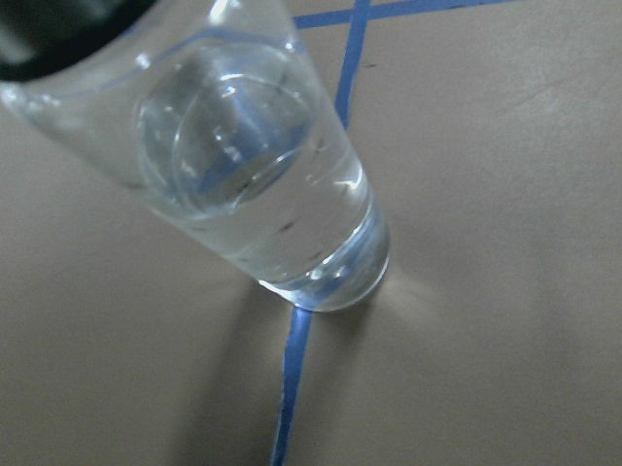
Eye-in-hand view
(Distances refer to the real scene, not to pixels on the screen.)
Q1. Tell me how far it is between point (81, 213) and point (204, 358). Round it.
A1. 13cm.

Q2. In this picture, how far from the camera is point (537, 139)? Round it.
A2. 20cm.

Q3. Measure point (329, 89) to point (454, 15), straight line. Round it.
A3. 8cm.

Q4. What's the distance to point (384, 296) from the camera position? Round it.
A4. 20cm.

Q5. How far off is point (539, 188) from point (384, 296)? Round it.
A5. 8cm.

Q6. Depth of point (539, 188) from the viewer? Round it.
A6. 19cm.

Q7. Point (81, 213) and point (454, 15): which one is nearer to the camera?
A7. Point (454, 15).

Q8. how far away is point (204, 358) from the camera in this shot
Round it.
A8. 21cm.

